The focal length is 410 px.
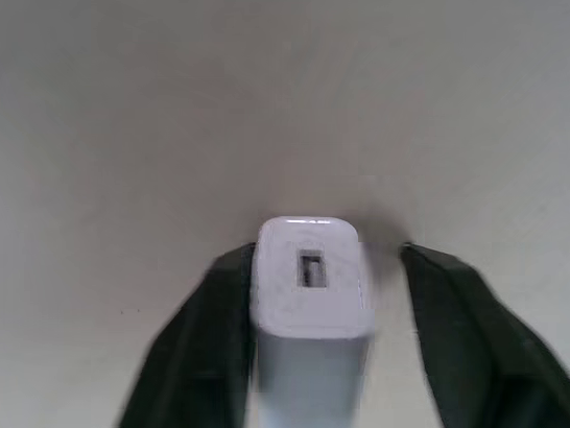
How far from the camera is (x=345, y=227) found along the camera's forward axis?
95 millimetres

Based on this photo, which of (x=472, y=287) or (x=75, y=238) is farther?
(x=75, y=238)

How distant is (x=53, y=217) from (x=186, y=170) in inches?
1.39

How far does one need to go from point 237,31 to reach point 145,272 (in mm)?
64

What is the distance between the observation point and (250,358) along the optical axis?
0.280ft

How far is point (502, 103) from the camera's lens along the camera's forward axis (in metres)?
0.083

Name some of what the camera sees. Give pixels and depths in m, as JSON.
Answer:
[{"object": "charger", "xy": [310, 289], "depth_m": 0.083}]

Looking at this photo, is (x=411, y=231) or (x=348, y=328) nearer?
(x=348, y=328)

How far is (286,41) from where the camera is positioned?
2.97 inches

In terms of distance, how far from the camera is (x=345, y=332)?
76 millimetres

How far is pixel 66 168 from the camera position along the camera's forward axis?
8.9 centimetres

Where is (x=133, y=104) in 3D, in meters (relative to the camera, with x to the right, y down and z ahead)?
(-0.030, -0.021, 0.082)

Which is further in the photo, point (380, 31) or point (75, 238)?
point (75, 238)

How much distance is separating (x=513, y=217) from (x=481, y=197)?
11mm

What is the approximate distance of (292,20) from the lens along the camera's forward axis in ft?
0.241

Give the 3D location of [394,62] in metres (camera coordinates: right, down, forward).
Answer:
(0.021, -0.029, 0.078)

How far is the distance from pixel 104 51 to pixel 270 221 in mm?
47

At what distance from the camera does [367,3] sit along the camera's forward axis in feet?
0.237
